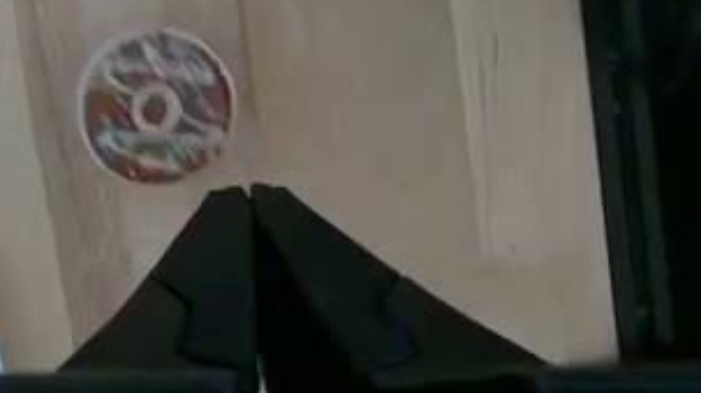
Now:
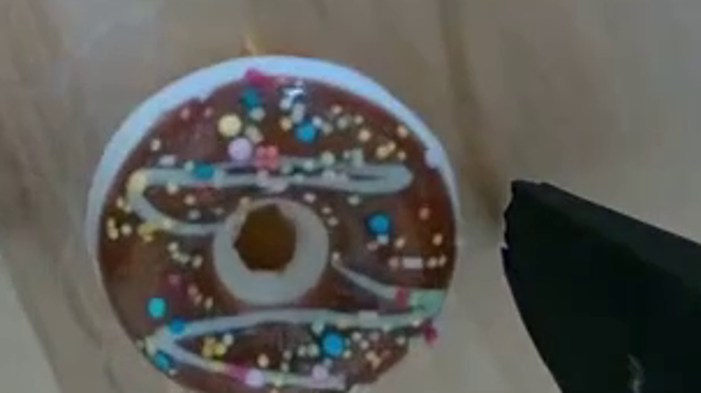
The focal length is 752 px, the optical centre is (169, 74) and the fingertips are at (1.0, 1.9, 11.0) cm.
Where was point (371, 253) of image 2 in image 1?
[197, 110]
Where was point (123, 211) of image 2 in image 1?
[99, 80]
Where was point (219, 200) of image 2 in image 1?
[139, 80]
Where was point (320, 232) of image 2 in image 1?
[178, 102]
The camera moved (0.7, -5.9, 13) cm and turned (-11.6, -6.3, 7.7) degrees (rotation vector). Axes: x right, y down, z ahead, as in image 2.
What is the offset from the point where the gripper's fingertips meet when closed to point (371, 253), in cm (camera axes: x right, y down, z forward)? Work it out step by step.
Match in image 1: (197, 110)
Lens distortion: small
Without the rotation = (197, 110) rotated by (11.6, 6.3, -7.7) degrees = (276, -53)
Parallax in y = -53 - 253 = -306 px
Pixels from centre = -53 - 74 = -127 px
Depth = (focal length × move down - pixels from centre × move ahead) / parallax = (752 × (-5.9) - (-127) × 13) / (-306) = (-4436.8 - (-1651)) / (-306) = -2785.8 / (-306) = 9.1 cm
Right of the camera = (x - centre x) × depth / focal length = (371 - 169) × 9.1 / 752 = 2.4 cm
Down from the camera = (y - centre y) × depth / focal length = (253 - 74) × 9.1 / 752 = 2.2 cm
From the fingertips = (right, down, depth) - fingertips = (2.4, 2.2, 9.1) - (1.0, 1.9, 11.0) = (1.4, 0.3, -1.9) cm
Would the fingertips close on that exact spot? yes
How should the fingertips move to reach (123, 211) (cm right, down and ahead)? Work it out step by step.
Match in image 1: (99, 80)
Lens distortion: small
Without the rotation = (99, 80) rotated by (11.6, 6.3, -7.7) degrees = (172, -70)
Parallax in y = -70 - 211 = -281 px
Pixels from centre = -70 - 74 = -144 px
Depth = (focal length × move down - pixels from centre × move ahead) / parallax = (752 × (-5.9) - (-144) × 13) / (-281) = (-4436.8 - (-1872)) / (-281) = -2564.8 / (-281) = 9.1 cm
Right of the camera = (x - centre x) × depth / focal length = (123 - 169) × 9.1 / 752 = -0.6 cm
Down from the camera = (y - centre y) × depth / focal length = (211 - 74) × 9.1 / 752 = 1.7 cm
From the fingertips = (right, down, depth) - fingertips = (-0.6, 1.7, 9.1) - (1.0, 1.9, 11.0) = (-1.6, -0.2, -1.9) cm
Would the fingertips close on that exact spot? yes
